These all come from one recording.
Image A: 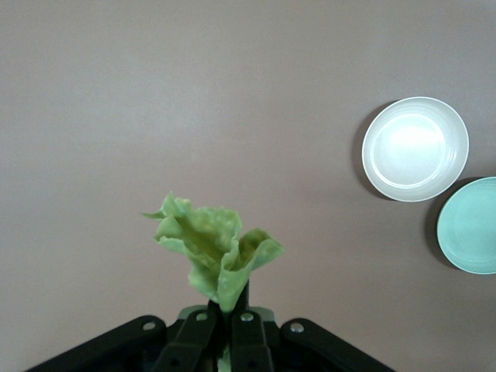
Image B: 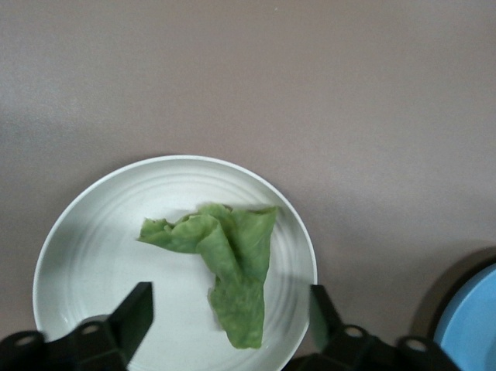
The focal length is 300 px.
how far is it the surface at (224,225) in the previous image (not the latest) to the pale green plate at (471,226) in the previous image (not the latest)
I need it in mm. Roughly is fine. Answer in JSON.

{"answer_mm": 648}

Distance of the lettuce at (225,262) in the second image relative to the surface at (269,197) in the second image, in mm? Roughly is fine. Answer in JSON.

{"answer_mm": 57}

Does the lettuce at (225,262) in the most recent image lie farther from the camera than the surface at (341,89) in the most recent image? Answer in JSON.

{"answer": false}

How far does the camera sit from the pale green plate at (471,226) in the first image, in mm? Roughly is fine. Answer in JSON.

{"answer_mm": 597}

